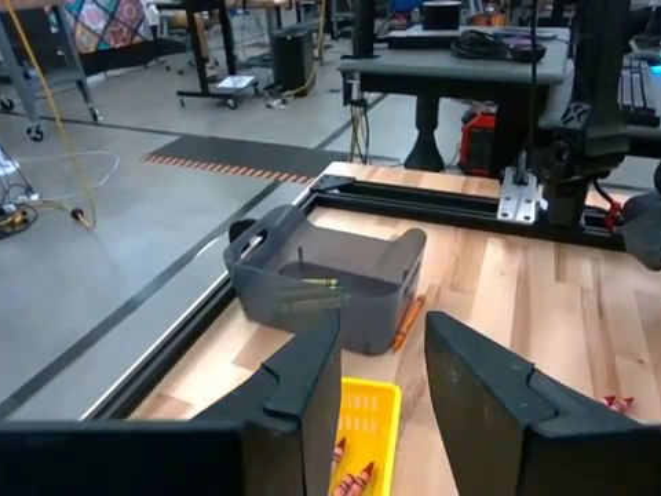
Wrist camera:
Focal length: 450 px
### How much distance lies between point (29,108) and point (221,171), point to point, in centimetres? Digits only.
194.1

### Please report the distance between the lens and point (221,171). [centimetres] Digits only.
296.1

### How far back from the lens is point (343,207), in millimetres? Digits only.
708

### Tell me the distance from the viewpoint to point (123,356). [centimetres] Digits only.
161.7

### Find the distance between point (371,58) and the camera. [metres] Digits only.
0.988

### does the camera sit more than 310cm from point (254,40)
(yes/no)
yes

